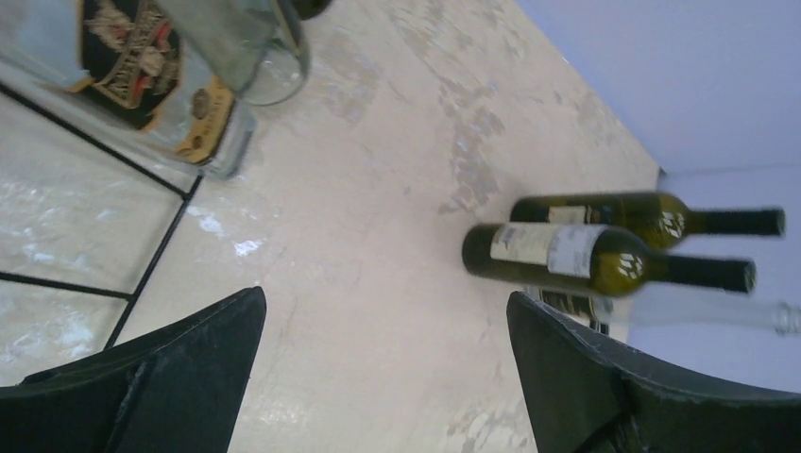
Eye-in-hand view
The gripper's remaining advance to be level with the label at x=571, y=247 is 17.7 cm.
The left/right displacement of the label at x=571, y=247 relative to the tool tip is 17.4 cm right.
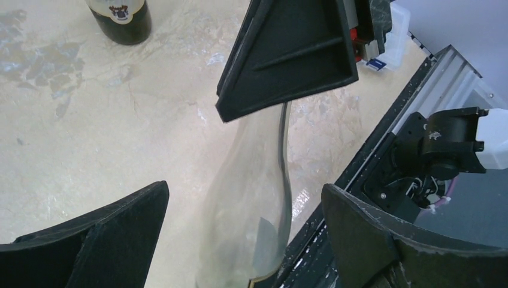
The gripper's remaining advance to be level with the bottle at x=247, y=201 is 11.7 cm.
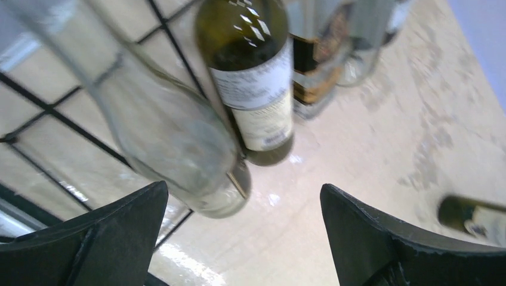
The gripper's remaining advance to be level with the rack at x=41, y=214 is 5.0 cm.
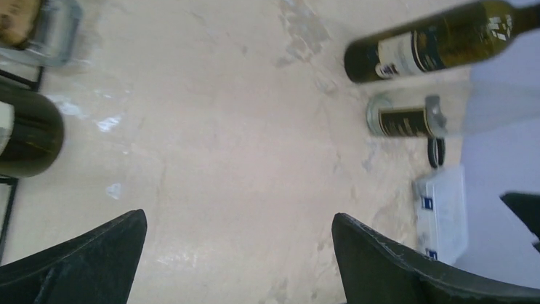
The gripper's remaining advance to be level with the bottle at x=462, y=36 is 27.3 cm.
